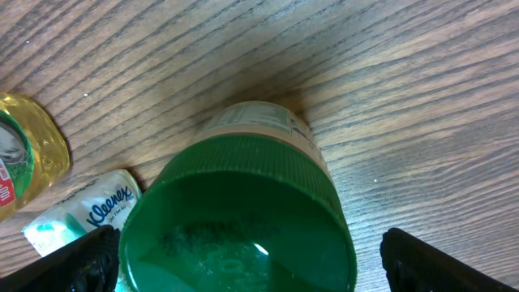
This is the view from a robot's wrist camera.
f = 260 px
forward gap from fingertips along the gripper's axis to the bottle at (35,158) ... 1.9 in
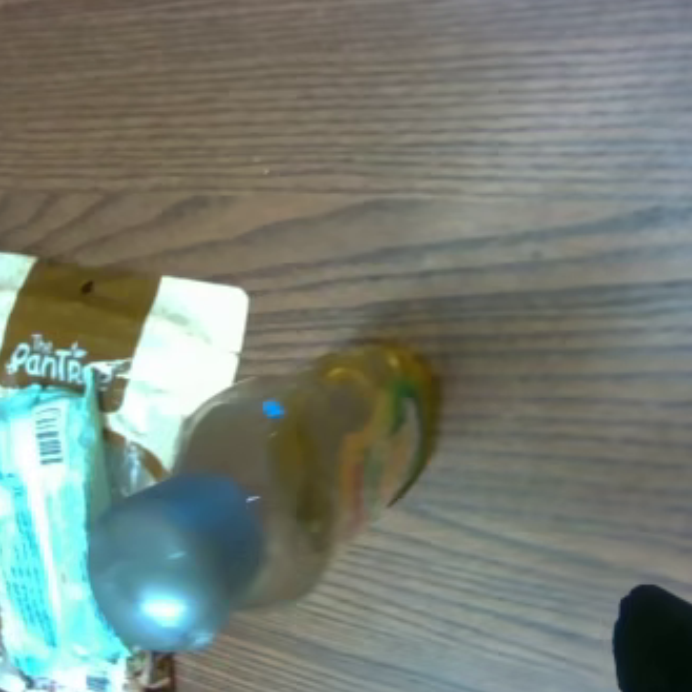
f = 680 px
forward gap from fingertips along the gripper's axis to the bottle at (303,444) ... 2.8 in
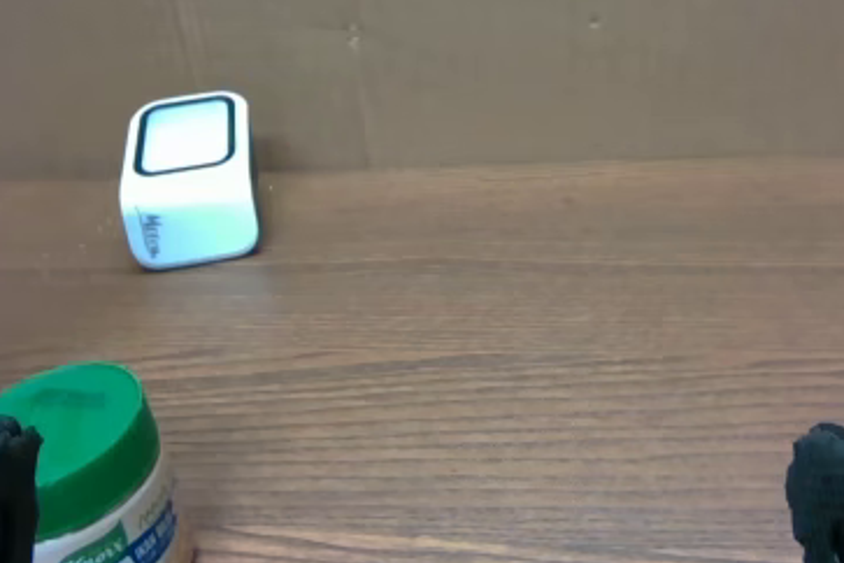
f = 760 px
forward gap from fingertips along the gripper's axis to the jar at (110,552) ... 4.3 in
